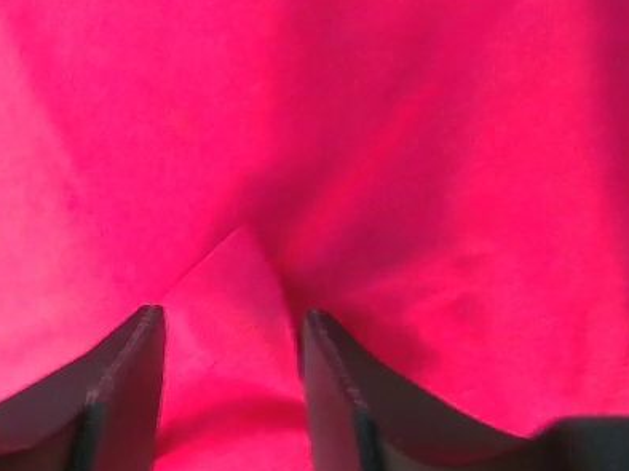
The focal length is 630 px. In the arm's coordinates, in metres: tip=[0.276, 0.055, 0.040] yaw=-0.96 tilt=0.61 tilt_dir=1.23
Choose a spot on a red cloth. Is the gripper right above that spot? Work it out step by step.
Red cloth: pixel (433, 104)
Going straight down, the gripper lands at: (263, 285)
Offset right in the image ≈ 0.038 m
Offset up in the image ≈ 0.051 m
Image right, in the arm's axes = (cos(yaw), sin(yaw)) = (cos(-0.96), sin(-0.96)) = (0.574, -0.819)
Image up, in the arm's axes = (-sin(yaw), cos(yaw)) = (0.819, 0.574)
Move = offset right * image right + offset up * image up = 0.038 * (0.574, -0.819) + 0.051 * (0.819, 0.574) = (0.064, -0.002) m
Target = tip + move = (0.276, 0.055) + (0.064, -0.002) = (0.340, 0.053) m
Length of the move = sqrt(0.064^2 + (-0.002)^2) = 0.064 m
Lined up (within 0.02 m)? 0.064 >= 0.02, so no
